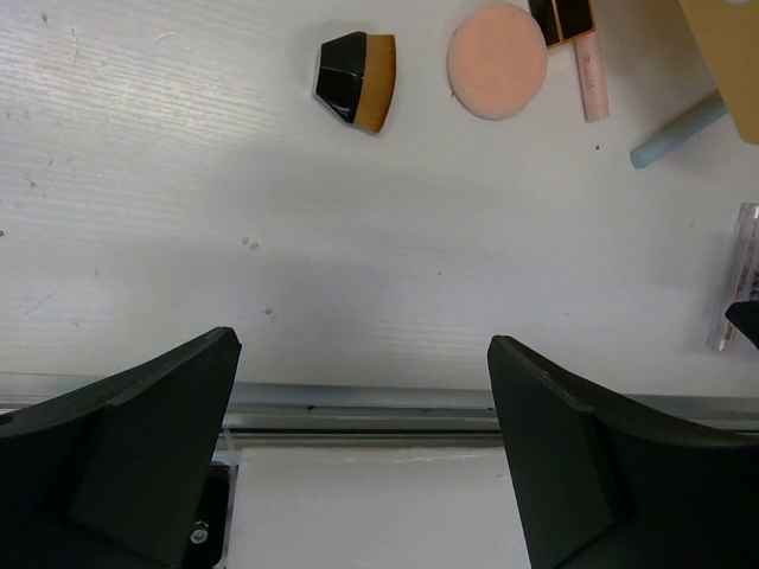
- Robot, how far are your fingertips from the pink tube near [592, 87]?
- 229 mm
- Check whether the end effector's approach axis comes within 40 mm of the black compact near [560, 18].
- no
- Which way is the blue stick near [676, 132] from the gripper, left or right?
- right
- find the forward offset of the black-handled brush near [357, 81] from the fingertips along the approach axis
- 137 mm
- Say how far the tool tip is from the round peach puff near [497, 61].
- 191 mm
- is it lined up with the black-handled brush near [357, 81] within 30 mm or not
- yes
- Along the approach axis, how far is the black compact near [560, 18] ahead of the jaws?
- 186 mm
